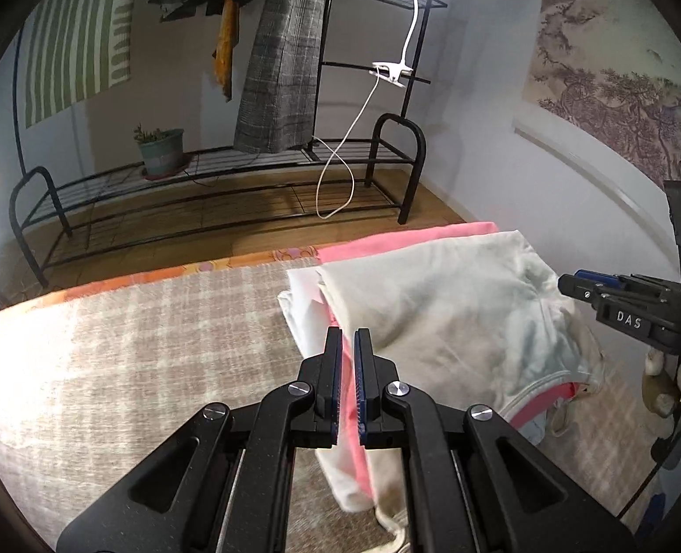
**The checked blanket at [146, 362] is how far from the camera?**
8 inches

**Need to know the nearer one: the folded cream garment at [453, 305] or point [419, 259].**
the folded cream garment at [453, 305]

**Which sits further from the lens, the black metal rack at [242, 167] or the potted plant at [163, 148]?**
the black metal rack

